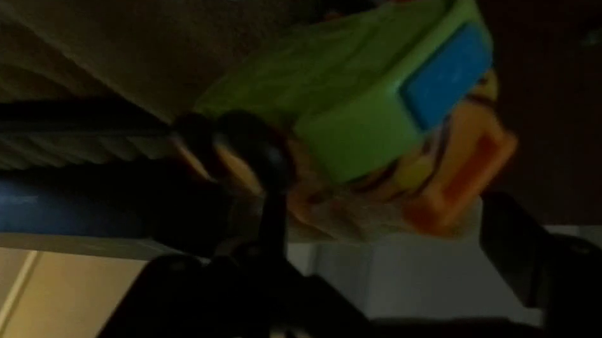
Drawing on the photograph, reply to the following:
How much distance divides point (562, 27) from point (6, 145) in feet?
1.412

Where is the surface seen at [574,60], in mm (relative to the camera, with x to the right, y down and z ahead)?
(130, -52, 220)

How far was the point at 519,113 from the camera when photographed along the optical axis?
0.265 meters

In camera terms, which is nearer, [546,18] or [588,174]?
[546,18]

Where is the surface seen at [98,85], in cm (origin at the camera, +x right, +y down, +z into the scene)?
(-12.9, -5.4, 29.8)

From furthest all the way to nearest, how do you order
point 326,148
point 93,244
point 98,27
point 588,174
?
1. point 93,244
2. point 588,174
3. point 98,27
4. point 326,148

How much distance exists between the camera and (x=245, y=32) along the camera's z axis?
23.6cm

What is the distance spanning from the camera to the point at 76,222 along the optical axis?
39.1 cm

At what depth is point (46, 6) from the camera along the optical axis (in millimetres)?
220

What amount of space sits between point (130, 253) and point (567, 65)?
36.3 centimetres

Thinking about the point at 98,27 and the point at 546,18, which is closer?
the point at 546,18

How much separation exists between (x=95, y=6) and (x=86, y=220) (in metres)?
0.211

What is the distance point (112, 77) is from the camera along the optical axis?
249mm

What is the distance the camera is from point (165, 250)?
361 millimetres

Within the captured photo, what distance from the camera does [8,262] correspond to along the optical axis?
1.182 metres

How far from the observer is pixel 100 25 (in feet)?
0.774

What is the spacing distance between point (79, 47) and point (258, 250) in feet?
0.573
